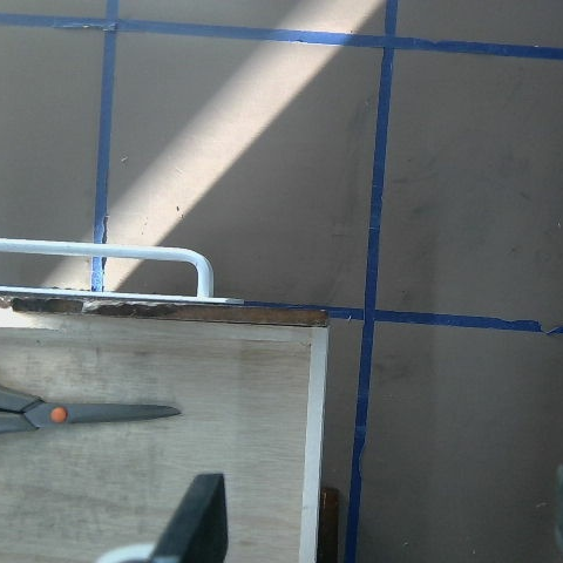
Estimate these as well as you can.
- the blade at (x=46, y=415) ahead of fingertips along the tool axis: 0.201m.
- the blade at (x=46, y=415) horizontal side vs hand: Left.
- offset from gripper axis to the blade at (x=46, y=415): Left by 0.215m, then down by 0.050m.
